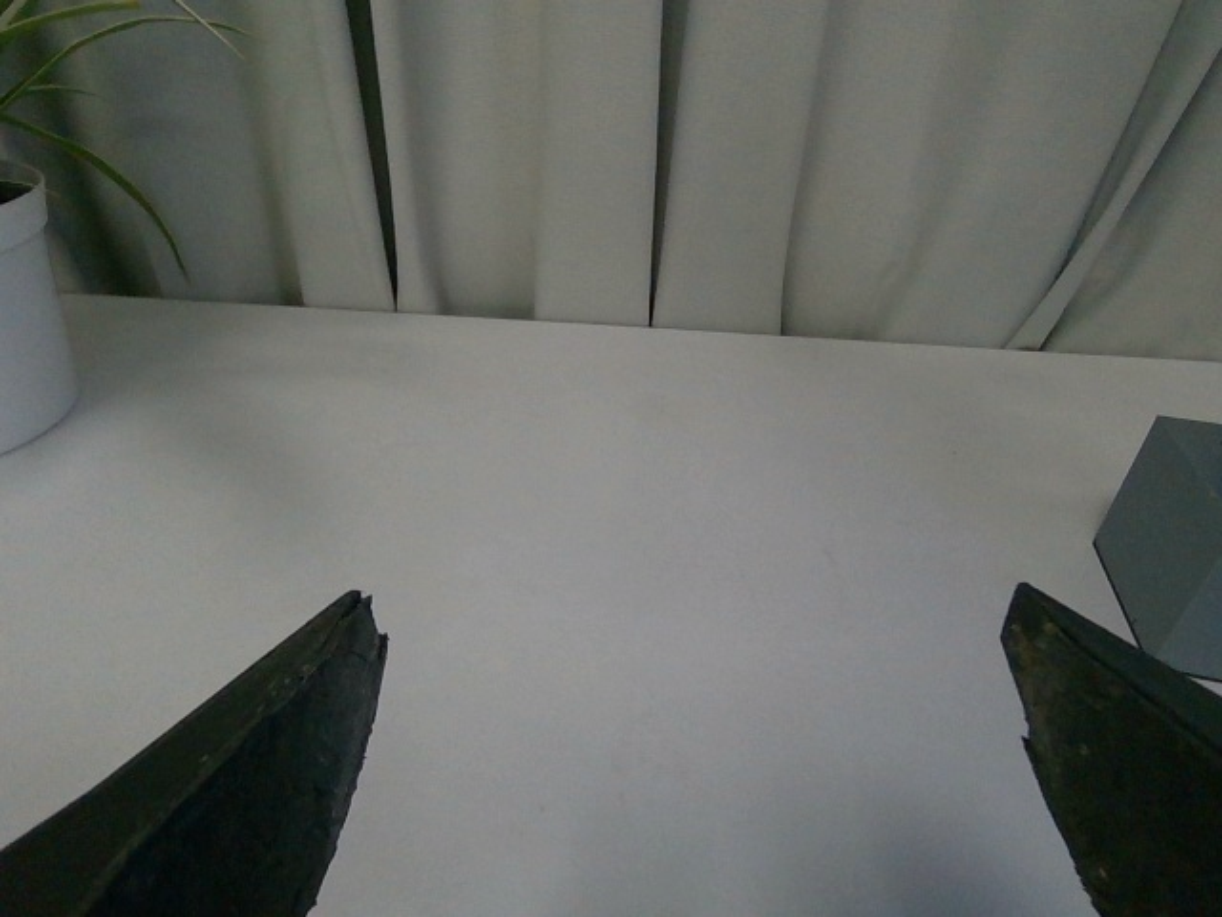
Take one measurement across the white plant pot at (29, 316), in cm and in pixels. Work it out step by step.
Physical size ≈ 14.9 cm
Opposite edges: (38, 172), (38, 436)
Size in pixels = 436 − 172 = 264 px
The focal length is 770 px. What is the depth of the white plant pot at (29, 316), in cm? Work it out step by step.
Distance = focal length × physical size / size in pixels = 770 × 14.9 / 264 = 43.5 cm
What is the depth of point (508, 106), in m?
0.51
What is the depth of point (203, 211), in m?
0.56
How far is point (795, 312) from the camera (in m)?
0.61
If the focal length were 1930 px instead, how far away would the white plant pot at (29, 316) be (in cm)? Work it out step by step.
Distance = focal length × physical size / size in pixels = 1930 × 14.9 / 264 = 108.9 cm
